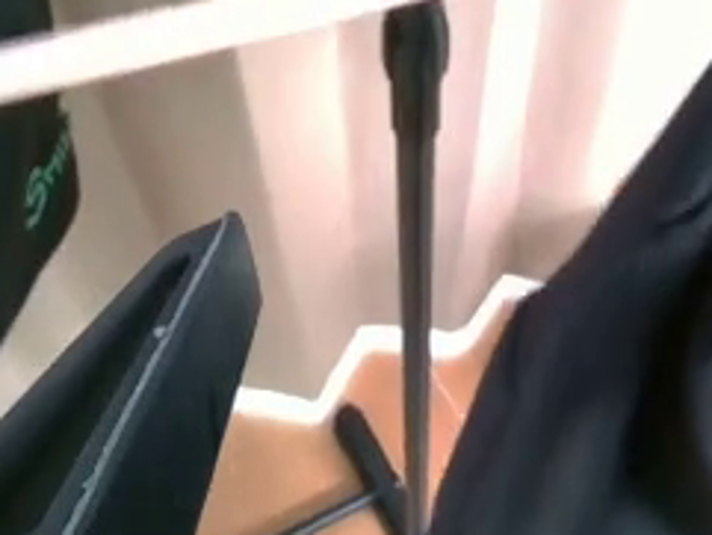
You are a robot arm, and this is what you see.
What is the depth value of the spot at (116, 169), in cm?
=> 86.0 cm
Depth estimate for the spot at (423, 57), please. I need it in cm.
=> 48.5 cm
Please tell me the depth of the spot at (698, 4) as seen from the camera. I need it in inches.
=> 34.8 in
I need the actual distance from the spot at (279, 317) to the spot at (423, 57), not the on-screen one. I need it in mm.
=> 644 mm
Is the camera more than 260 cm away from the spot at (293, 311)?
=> no
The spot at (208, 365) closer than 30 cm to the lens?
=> yes
